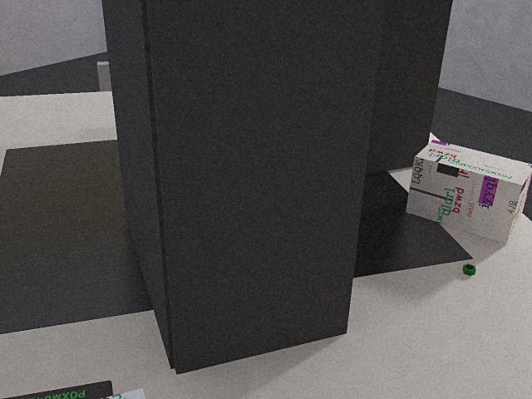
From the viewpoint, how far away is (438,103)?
12.300ft

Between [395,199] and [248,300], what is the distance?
0.363m

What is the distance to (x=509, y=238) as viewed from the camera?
732mm

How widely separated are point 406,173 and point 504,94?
319.2 cm

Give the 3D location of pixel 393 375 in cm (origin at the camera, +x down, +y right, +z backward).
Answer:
(15.8, 11.5, -53.3)

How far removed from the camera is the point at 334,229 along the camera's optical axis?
50.9 centimetres

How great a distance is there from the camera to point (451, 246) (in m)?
0.714

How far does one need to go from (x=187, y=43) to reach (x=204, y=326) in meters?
0.244

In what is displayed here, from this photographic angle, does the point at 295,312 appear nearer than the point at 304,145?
No

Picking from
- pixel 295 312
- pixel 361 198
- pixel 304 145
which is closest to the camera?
pixel 304 145

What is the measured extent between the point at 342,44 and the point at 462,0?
366.0cm

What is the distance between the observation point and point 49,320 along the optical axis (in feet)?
1.921

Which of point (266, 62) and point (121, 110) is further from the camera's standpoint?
point (121, 110)

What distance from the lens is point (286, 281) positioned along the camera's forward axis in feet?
1.701

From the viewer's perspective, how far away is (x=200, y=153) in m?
0.430

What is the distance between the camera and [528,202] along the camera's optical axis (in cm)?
266.6

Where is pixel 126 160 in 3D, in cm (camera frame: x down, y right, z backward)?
(-4.1, -14.9, -63.3)

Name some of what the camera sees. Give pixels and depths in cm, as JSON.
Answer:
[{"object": "box", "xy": [469, 189], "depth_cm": 71.8}]
